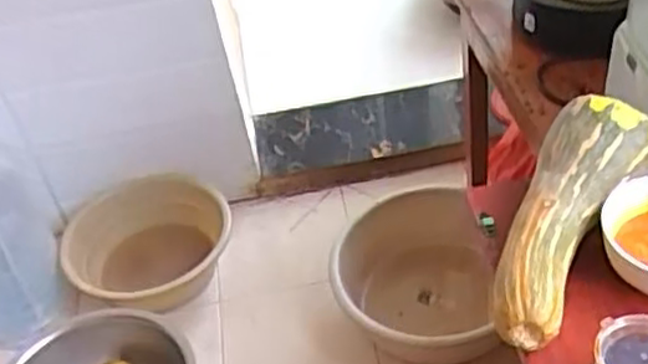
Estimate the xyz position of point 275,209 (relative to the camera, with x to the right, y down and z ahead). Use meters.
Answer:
(-0.102, 0.059, 1.840)

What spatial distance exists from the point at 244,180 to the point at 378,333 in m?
0.505

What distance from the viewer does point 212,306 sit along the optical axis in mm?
1743

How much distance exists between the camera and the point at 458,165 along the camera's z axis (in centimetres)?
189.4

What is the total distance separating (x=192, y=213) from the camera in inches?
67.40

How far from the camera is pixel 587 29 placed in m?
1.162

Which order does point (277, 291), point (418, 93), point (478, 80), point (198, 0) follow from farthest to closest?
1. point (418, 93)
2. point (277, 291)
3. point (478, 80)
4. point (198, 0)

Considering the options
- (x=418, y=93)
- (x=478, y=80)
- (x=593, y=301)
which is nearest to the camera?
(x=593, y=301)

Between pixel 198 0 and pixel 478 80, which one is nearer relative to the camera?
pixel 198 0

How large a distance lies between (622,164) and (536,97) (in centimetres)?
41.4

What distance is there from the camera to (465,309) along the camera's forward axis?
1.612 metres

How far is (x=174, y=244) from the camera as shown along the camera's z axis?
1.740 metres

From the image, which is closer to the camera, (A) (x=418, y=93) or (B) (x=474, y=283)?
(B) (x=474, y=283)

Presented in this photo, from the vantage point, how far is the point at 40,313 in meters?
1.881

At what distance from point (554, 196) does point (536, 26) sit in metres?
0.515

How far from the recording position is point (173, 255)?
68.71 inches

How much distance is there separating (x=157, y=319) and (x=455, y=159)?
28.46 inches

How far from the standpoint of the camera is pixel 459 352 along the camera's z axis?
57.98 inches

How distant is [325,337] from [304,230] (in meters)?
0.272

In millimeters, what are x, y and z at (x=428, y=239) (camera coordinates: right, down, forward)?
(204, 112, 1663)

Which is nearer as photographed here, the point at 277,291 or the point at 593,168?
the point at 593,168

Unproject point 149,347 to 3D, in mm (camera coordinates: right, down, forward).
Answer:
(-317, 304, 1593)

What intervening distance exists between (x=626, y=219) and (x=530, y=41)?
51.3 centimetres
